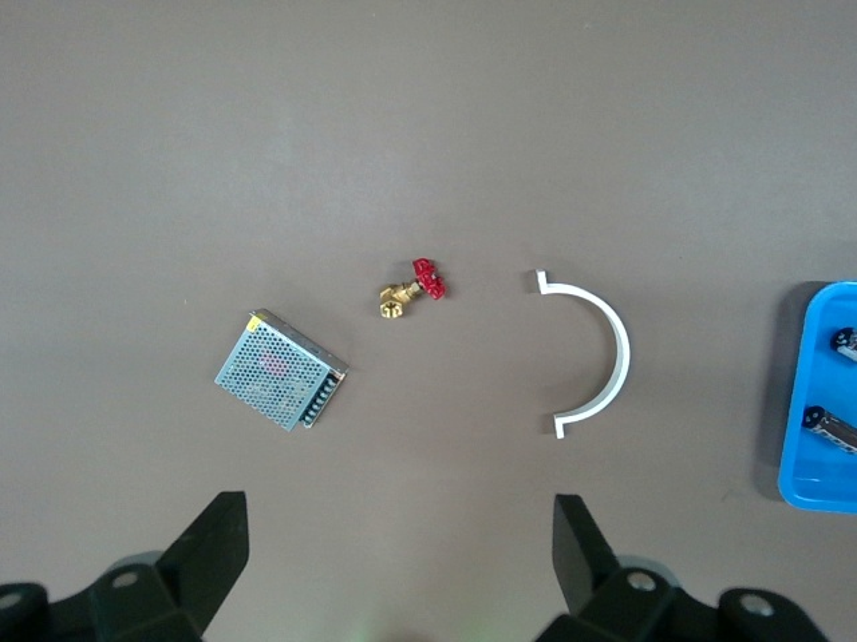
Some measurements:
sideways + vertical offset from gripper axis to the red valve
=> That's 0.7 cm to the right and 7.7 cm up.
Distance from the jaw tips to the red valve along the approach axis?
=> Estimated 41.2 cm.
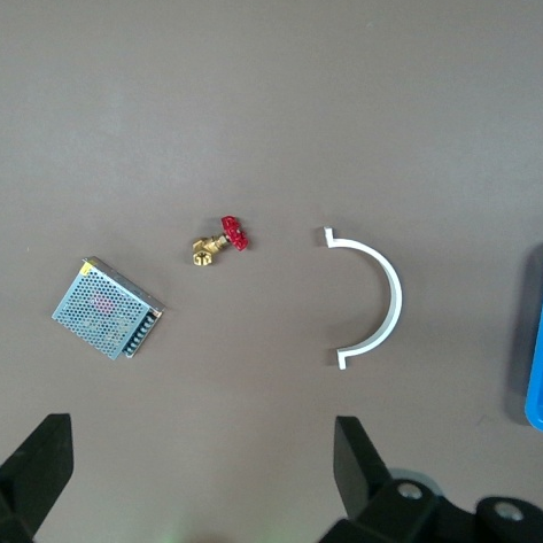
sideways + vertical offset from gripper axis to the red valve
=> That's 1.3 cm to the right and 7.7 cm up.
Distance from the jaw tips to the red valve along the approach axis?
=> Estimated 42.3 cm.
